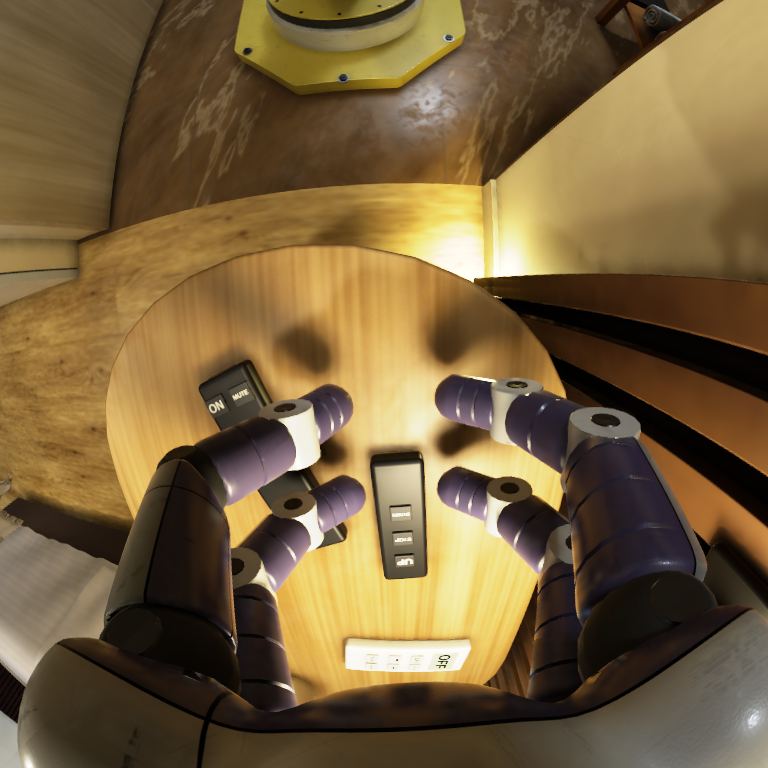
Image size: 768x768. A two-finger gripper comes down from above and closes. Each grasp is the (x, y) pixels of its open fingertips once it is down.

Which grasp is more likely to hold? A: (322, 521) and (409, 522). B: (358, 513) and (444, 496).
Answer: B

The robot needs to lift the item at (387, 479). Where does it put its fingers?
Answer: [[363, 520], [439, 514]]

